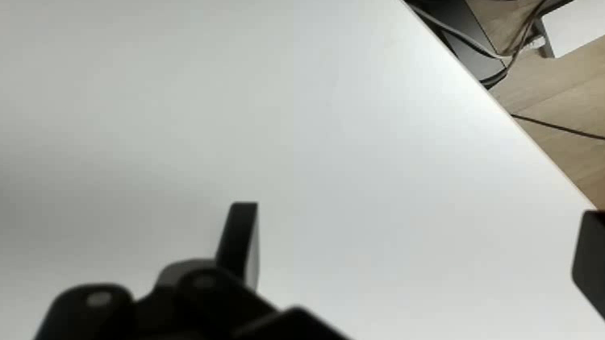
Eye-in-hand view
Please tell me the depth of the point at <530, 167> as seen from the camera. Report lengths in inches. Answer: 14.5 inches.
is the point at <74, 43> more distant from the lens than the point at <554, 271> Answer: No.
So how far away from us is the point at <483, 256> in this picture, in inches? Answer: 14.7 inches.
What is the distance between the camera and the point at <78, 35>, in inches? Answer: 12.3 inches.
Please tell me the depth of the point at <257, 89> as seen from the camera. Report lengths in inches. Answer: 13.1 inches.
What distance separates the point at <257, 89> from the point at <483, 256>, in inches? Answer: 7.0 inches.
